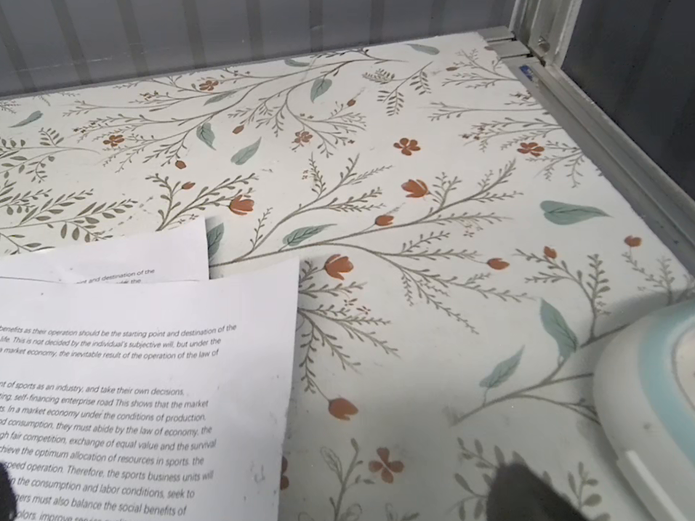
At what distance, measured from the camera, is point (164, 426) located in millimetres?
209

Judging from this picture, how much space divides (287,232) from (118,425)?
0.426ft

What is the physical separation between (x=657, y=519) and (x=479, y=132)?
8.70 inches

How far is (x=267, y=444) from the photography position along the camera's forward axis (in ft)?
0.679

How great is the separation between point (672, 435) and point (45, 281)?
0.929 feet

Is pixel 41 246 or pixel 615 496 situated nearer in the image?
pixel 615 496

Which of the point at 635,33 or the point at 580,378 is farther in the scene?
the point at 635,33

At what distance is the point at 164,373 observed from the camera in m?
0.223

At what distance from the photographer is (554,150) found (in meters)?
0.332

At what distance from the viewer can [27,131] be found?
34.5 cm

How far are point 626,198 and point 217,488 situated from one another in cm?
28.1

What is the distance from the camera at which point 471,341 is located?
0.243 m

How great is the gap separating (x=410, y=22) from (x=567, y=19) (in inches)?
5.15

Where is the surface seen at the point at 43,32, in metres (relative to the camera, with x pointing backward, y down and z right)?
(-0.384, -0.193, -0.273)

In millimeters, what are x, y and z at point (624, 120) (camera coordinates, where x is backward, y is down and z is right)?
(-415, -103, 206)

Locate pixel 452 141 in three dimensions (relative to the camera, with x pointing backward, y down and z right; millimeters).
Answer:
(-338, -75, 66)

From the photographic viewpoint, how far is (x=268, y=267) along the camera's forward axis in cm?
26.2

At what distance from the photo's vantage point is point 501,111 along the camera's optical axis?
35.8 centimetres

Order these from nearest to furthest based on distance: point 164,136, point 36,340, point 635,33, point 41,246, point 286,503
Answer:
point 286,503 < point 36,340 < point 41,246 < point 164,136 < point 635,33

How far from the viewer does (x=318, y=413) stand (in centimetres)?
21.8

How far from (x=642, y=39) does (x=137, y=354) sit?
0.396 m

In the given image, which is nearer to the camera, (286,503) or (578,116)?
(286,503)

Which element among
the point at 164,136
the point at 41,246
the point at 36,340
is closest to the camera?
the point at 36,340
